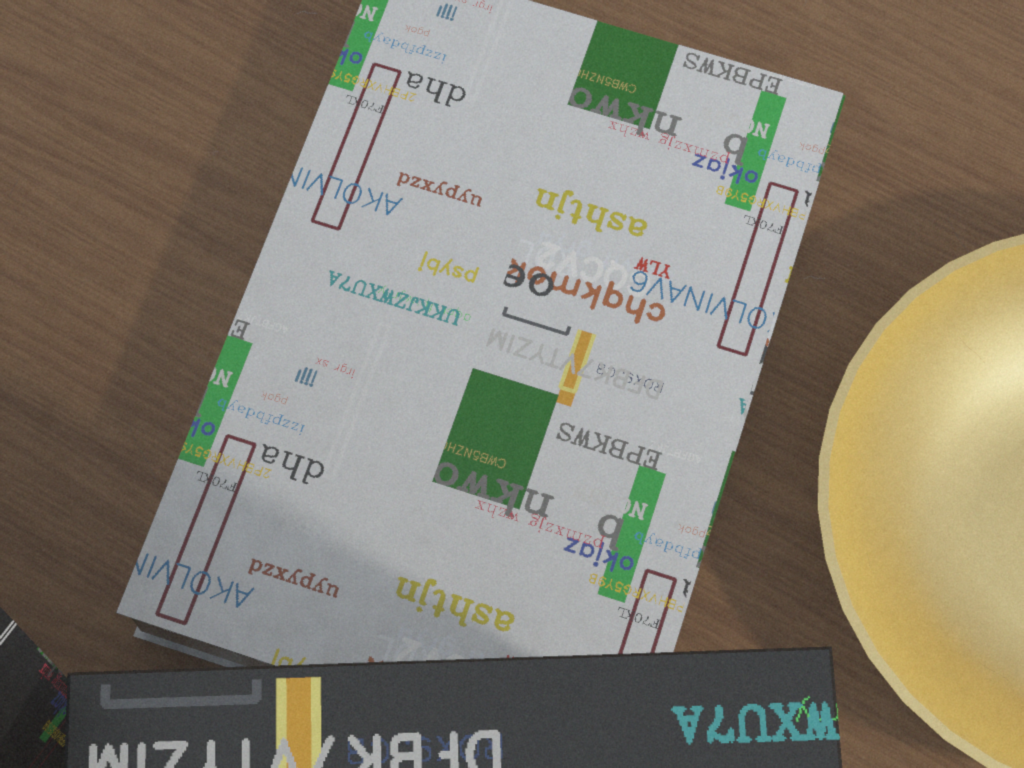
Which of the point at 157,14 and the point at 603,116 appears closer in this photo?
the point at 603,116

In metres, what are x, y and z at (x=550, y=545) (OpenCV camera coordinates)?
(0.011, 0.046, 0.608)

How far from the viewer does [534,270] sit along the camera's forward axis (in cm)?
63.6

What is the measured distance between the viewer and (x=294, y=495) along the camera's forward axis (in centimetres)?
61.3

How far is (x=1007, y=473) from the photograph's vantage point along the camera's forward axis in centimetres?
64.4

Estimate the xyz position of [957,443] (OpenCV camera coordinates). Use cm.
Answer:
(13.4, 1.8, 64.6)

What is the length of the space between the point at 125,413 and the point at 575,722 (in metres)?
0.273

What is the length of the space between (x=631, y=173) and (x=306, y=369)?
0.377ft

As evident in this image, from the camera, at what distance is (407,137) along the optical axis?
0.650 metres

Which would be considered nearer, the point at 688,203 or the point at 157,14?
the point at 688,203

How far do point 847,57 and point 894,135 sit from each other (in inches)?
1.22

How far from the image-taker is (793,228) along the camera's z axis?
64.1 centimetres

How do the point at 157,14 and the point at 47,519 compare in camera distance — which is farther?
the point at 157,14

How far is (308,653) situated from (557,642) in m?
0.070

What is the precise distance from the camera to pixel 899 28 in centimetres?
69.8

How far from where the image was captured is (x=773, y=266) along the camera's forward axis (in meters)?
0.637

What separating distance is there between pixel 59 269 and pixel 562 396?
0.167 meters

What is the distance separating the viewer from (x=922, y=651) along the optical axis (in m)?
0.614

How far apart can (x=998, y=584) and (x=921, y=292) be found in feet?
0.294

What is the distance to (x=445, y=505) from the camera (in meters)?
0.612

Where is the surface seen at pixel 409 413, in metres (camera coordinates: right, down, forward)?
(-0.030, 0.009, 0.621)
